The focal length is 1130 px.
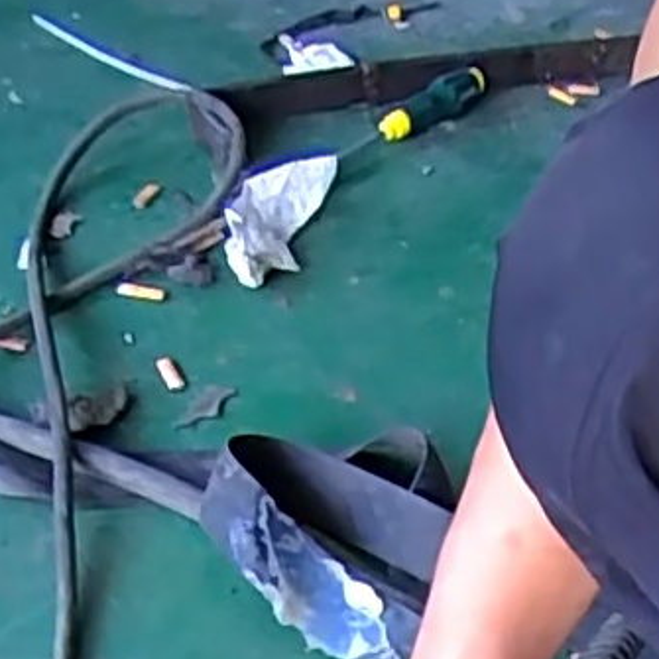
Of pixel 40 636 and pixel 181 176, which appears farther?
pixel 181 176

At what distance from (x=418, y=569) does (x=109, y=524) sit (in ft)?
0.666

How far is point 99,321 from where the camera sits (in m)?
0.890

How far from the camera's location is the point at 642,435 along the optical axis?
26.9 cm

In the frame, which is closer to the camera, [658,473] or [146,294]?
[658,473]

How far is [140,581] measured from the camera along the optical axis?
2.327 ft

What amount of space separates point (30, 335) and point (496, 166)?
1.443ft

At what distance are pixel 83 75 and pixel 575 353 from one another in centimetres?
99.0

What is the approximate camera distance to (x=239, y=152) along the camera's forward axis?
1014 millimetres

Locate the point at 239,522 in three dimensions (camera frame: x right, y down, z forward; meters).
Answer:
(-0.055, 0.117, 0.690)

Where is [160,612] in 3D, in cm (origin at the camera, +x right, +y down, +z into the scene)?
(-10.3, 17.3, 69.4)

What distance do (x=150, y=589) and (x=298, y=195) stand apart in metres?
0.392

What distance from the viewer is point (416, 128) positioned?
107.4 cm

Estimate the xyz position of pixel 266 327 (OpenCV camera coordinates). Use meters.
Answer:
(-0.047, 0.000, 0.888)

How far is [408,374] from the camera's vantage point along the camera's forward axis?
84.5 centimetres

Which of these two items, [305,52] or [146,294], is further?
[305,52]

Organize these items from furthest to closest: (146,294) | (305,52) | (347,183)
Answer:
(305,52), (347,183), (146,294)

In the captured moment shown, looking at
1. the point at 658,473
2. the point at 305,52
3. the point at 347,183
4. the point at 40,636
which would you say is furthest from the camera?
the point at 305,52

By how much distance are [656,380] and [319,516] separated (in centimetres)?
48.6

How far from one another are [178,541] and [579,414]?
49.6cm

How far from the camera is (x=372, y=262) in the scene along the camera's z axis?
3.104 feet

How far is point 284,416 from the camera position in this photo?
2.713 feet

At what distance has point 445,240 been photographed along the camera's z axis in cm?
96.4
